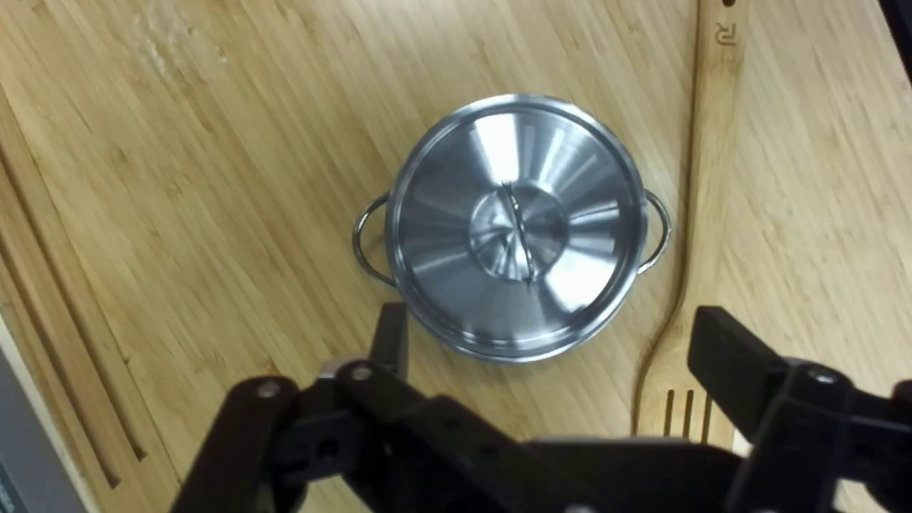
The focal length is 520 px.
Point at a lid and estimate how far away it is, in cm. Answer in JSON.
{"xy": [517, 205], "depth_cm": 23.1}
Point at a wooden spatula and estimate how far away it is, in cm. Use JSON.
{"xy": [675, 412], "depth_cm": 31.4}
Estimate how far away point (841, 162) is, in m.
0.30
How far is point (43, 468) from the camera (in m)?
0.23
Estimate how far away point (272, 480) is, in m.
0.09
